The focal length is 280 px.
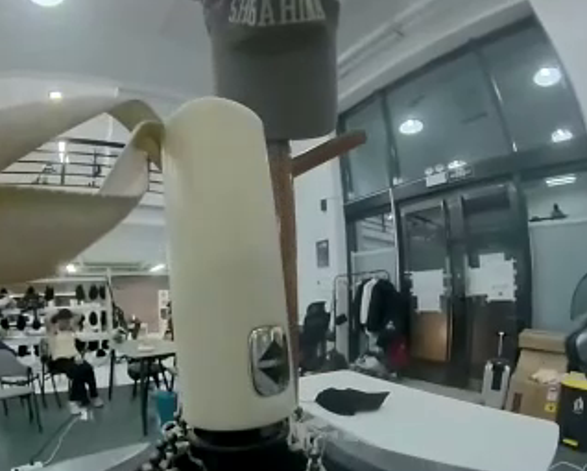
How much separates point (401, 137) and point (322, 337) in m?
3.14

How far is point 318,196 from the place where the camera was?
16.438 feet

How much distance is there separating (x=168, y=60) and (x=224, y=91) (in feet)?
18.19

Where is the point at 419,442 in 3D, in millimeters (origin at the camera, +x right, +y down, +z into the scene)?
(428, 610, 697)

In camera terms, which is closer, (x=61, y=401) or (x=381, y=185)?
(x=61, y=401)

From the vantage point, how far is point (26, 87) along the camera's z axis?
11.652 ft

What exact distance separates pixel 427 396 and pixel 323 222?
12.681ft

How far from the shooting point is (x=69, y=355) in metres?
2.26

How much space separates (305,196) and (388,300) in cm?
250.8

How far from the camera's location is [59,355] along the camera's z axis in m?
2.20

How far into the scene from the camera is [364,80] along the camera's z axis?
14.108 ft

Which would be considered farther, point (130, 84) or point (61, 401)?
point (130, 84)

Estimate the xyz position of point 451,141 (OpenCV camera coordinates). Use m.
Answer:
(2.086, -1.302, 3.641)

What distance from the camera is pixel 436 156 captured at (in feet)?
12.43

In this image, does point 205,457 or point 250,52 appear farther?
point 250,52

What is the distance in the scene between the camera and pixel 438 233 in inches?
142.70

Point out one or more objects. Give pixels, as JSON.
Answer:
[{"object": "folded umbrella", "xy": [224, 259]}, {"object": "grey cap", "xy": [274, 10]}]

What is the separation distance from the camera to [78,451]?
1317 millimetres
